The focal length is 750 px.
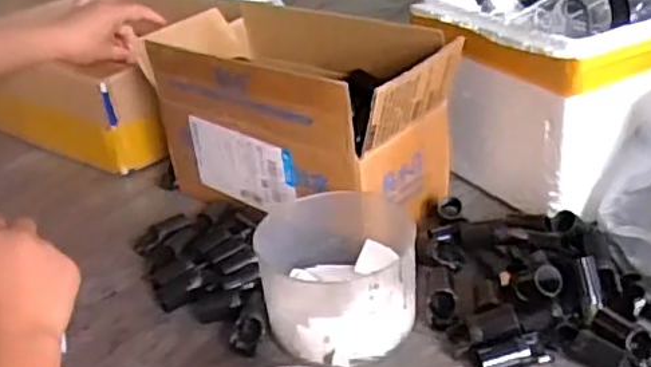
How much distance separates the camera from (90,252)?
66.4cm

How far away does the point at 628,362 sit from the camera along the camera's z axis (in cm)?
49.5

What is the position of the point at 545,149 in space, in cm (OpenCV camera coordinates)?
(17.8, -2.8, 60.9)

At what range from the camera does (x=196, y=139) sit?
694 mm

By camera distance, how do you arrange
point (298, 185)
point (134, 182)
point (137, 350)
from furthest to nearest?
1. point (134, 182)
2. point (298, 185)
3. point (137, 350)

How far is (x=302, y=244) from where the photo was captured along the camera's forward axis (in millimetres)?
591

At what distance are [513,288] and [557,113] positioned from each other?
14.5 centimetres

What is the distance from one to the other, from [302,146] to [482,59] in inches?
6.84

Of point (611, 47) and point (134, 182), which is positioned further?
point (134, 182)

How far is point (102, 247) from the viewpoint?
0.674m

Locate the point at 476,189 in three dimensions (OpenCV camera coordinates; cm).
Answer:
(14.1, 0.6, 70.4)

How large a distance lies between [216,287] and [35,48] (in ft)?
1.356

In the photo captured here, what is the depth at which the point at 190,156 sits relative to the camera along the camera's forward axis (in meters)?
0.718

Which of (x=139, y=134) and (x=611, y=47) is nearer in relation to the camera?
(x=611, y=47)

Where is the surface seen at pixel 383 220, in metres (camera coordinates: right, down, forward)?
(0.046, 0.029, 0.592)

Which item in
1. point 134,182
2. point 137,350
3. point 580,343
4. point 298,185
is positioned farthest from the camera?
point 134,182

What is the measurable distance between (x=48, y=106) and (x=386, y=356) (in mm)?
498

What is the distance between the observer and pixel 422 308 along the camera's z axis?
55.2cm

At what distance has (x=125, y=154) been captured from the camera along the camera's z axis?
2.570ft

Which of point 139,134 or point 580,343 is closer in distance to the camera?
point 580,343

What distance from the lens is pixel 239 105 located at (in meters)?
0.622

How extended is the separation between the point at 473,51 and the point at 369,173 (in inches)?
6.08

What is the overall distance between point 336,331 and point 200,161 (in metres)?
0.261
